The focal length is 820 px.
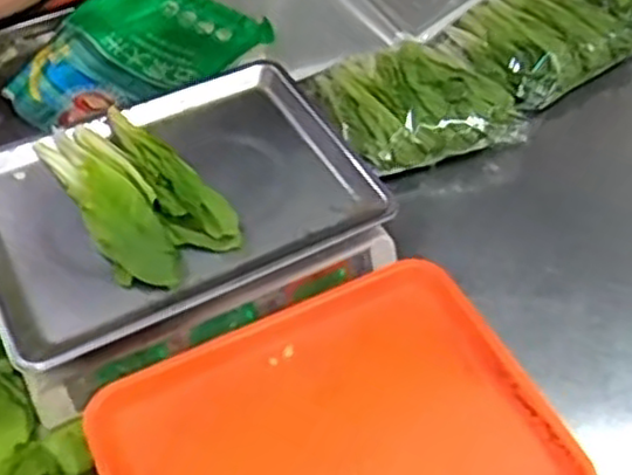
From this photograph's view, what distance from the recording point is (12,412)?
67.4 centimetres

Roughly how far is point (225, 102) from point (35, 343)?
0.990 feet

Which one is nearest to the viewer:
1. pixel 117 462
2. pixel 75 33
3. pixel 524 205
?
pixel 117 462

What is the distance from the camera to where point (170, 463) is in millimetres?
574

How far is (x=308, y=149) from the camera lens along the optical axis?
779 millimetres

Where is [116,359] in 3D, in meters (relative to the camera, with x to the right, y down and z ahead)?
(-0.160, 0.098, 0.668)

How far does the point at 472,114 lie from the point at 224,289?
34.3cm

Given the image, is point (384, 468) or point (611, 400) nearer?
point (384, 468)

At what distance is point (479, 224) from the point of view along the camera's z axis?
86.9 cm

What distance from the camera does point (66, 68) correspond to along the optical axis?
96.3 centimetres

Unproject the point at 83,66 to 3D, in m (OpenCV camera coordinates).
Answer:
(-0.277, -0.204, 0.975)

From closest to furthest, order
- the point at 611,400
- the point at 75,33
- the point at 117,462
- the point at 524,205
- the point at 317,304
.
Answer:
the point at 117,462
the point at 317,304
the point at 611,400
the point at 524,205
the point at 75,33

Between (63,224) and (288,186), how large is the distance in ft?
0.665

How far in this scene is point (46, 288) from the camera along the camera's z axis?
2.249ft

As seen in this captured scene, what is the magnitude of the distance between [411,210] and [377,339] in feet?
0.842

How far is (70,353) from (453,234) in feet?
1.326

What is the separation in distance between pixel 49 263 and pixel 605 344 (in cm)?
50.2

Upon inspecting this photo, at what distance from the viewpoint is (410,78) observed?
88.8cm

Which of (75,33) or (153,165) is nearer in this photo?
(153,165)

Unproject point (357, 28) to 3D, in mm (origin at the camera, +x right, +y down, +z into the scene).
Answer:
(52, -262, 1020)

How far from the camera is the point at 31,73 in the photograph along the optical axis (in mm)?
945

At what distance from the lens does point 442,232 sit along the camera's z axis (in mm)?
854

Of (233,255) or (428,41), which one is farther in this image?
(428,41)
